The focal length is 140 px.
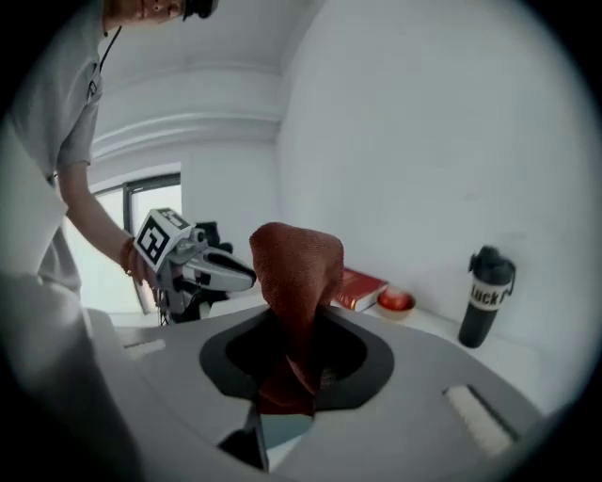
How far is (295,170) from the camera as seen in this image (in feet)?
3.442

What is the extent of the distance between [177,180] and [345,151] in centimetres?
185.0

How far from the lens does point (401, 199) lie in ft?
1.223

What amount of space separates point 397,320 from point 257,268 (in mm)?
410

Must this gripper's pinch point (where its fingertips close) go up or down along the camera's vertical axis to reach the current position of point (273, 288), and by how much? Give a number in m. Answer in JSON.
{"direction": "up", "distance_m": 0.020}

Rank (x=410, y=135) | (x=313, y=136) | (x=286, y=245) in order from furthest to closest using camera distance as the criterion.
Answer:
1. (x=313, y=136)
2. (x=410, y=135)
3. (x=286, y=245)

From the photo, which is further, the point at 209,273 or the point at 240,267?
the point at 240,267

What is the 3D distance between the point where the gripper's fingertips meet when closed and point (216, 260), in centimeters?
19.2

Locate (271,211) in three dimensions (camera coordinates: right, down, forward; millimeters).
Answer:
(-348, -286, 1578)

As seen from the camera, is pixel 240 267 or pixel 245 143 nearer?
pixel 240 267

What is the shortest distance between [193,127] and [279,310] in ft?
5.250

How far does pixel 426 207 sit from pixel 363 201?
23.7 centimetres

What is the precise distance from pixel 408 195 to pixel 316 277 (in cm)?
42.2

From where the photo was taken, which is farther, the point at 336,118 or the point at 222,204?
the point at 222,204

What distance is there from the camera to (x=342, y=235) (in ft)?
2.162

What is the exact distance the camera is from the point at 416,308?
1.122 ft

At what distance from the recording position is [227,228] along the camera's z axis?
1429mm

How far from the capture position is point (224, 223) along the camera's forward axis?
55.53 inches

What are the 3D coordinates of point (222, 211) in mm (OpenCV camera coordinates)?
(-847, -268, 1386)

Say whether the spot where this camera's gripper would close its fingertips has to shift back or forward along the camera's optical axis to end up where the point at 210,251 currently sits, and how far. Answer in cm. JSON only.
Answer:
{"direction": "forward", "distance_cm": 11.2}

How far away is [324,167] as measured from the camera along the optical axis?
71.6 centimetres

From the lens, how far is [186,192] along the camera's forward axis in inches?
47.87

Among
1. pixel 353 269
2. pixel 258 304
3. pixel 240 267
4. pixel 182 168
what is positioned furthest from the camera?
pixel 182 168

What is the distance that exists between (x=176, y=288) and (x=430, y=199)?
56.3 centimetres

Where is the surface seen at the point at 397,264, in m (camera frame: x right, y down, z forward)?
(0.313, 0.091, 0.411)

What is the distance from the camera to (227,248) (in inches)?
34.30

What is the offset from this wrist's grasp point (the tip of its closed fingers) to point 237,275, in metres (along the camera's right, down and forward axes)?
(-0.087, 0.004, 0.087)
